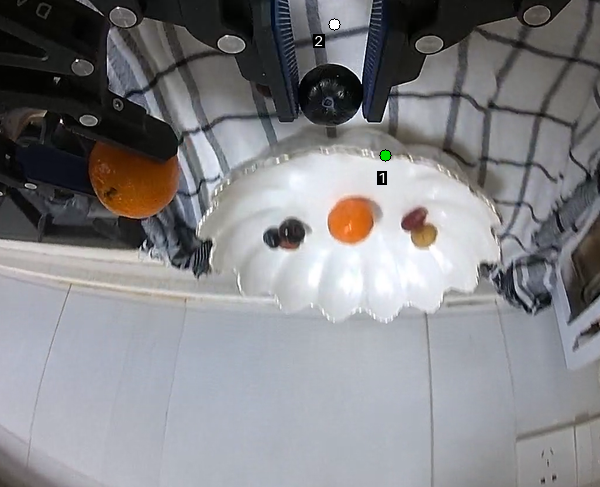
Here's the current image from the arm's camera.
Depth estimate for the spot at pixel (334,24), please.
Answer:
20.9 centimetres.
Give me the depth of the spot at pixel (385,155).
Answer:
21.7 centimetres.
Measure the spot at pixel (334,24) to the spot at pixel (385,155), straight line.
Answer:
9.7 centimetres.
